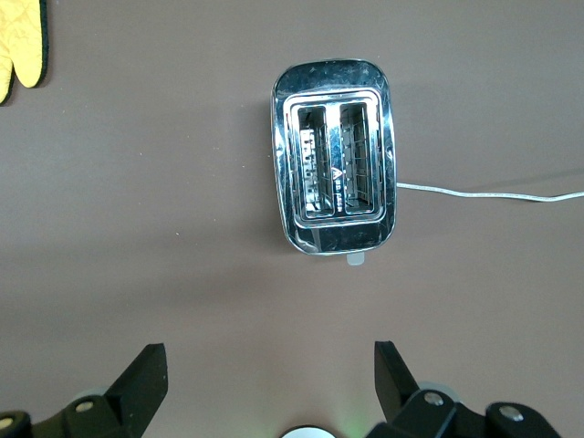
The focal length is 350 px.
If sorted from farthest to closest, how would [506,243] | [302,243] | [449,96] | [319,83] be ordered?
1. [506,243]
2. [449,96]
3. [302,243]
4. [319,83]

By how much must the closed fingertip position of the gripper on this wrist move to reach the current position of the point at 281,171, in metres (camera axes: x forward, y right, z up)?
(0.287, -0.005, 0.123)

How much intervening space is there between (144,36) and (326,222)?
17.64 inches

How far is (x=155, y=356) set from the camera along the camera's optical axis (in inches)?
5.45

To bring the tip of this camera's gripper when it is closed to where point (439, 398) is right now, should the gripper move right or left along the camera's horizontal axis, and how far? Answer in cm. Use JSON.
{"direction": "right", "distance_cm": 5.3}

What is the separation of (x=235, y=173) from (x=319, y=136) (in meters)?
0.195

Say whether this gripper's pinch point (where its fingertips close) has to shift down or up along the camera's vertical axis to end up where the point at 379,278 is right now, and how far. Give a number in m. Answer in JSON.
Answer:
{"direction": "down", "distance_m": 0.050}

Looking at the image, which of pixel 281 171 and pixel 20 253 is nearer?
pixel 281 171

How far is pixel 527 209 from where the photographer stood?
64.4cm

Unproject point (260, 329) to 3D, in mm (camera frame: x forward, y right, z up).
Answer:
(675, -64, -209)

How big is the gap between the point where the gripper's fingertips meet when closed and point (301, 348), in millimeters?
551

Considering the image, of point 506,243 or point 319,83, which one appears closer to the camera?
point 319,83

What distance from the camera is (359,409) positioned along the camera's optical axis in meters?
0.704

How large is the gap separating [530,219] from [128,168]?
0.738m

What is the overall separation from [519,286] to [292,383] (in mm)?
477

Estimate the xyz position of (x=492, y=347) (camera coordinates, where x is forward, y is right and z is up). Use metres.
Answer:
(0.687, 0.389, -0.249)

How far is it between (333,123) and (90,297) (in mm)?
551

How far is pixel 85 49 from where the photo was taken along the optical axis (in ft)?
1.941

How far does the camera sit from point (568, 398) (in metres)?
0.707

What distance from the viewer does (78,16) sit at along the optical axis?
0.583m

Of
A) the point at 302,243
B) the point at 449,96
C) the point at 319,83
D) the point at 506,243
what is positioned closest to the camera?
the point at 319,83

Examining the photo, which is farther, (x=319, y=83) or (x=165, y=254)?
(x=165, y=254)

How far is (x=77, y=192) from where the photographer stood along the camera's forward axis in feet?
2.061

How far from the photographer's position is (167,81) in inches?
23.69

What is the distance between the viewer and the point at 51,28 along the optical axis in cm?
58.5

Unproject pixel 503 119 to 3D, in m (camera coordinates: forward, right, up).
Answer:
(0.619, 0.370, 0.178)

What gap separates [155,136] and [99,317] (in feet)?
1.175
